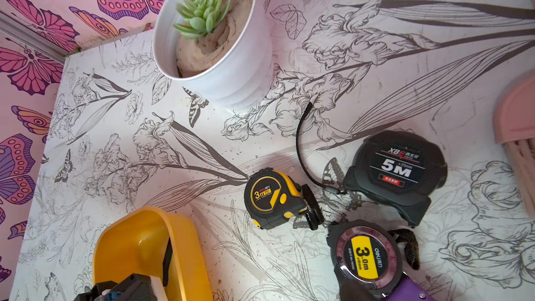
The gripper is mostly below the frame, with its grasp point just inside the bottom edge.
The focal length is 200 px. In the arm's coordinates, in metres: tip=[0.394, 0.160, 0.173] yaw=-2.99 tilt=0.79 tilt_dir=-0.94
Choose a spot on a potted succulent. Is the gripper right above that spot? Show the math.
Potted succulent: pixel (212, 41)
Going straight down, the gripper lands at: (304, 252)
Offset right in the image ≈ -0.064 m
Offset up in the image ≈ 0.203 m
Image right, in the arm's axes = (cos(yaw), sin(yaw)) = (cos(-2.99), sin(-2.99)) = (-0.989, -0.151)
Image up, in the arm's axes = (-sin(yaw), cos(yaw)) = (0.151, -0.989)
Move = offset right × image right + offset up × image up = -0.064 × (-0.989, -0.151) + 0.203 × (0.151, -0.989) = (0.094, -0.191) m
New position = tip + move = (0.394, 0.160) + (0.094, -0.191) = (0.488, -0.031) m
Length of the move = √(0.094² + (-0.191)²) = 0.213 m
Lined up (within 0.02 m)? 0.213 ≥ 0.02, so no
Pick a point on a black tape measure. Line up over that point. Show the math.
Black tape measure: pixel (276, 200)
Going straight down, the gripper lands at: (304, 252)
Offset right in the image ≈ -0.020 m
Offset up in the image ≈ 0.055 m
Image right, in the arm's axes = (cos(yaw), sin(yaw)) = (cos(-2.99), sin(-2.99)) = (-0.989, -0.151)
Image up, in the arm's axes = (-sin(yaw), cos(yaw)) = (0.151, -0.989)
Move = offset right × image right + offset up × image up = -0.020 × (-0.989, -0.151) + 0.055 × (0.151, -0.989) = (0.028, -0.051) m
New position = tip + move = (0.394, 0.160) + (0.028, -0.051) = (0.422, 0.109) m
Length of the move = √(0.028² + (-0.051)²) = 0.058 m
Lined up before the move (within 0.02 m)? 0.058 ≥ 0.02, so no
